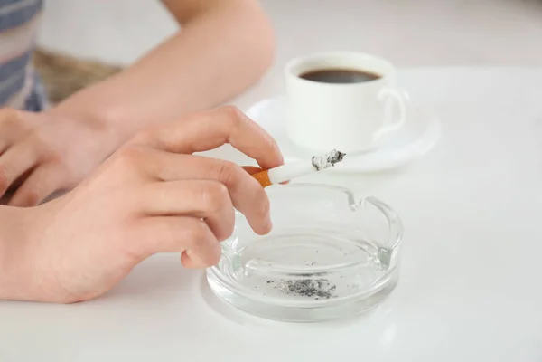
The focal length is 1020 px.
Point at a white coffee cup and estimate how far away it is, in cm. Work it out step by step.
Location: (342, 103)
Endpoints: (287, 104), (406, 102)
Apparent span = sqrt((406 - 287)^2 + (104 - 102)^2) = 119 px
True span ≈ 8.4 cm
Distance = focal length * true span / apparent span = 1020 * 8.4 / 119 = 72.0 cm
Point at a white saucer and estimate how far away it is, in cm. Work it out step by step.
Location: (367, 161)
Endpoints: (246, 112), (432, 147)
Apparent span = sqrt((432 - 246)^2 + (147 - 112)^2) = 189 px
True span ≈ 13.7 cm
Distance = focal length * true span / apparent span = 1020 * 13.7 / 189 = 73.9 cm
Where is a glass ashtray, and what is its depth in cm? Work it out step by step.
Location: (312, 255)
Endpoints: (209, 281), (400, 235)
Apparent span = sqrt((400 - 209)^2 + (281 - 235)^2) = 196 px
True span ≈ 11.4 cm
Distance = focal length * true span / apparent span = 1020 * 11.4 / 196 = 59.3 cm
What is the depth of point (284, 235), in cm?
62.1
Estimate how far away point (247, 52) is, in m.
0.874
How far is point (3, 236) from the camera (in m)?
0.579
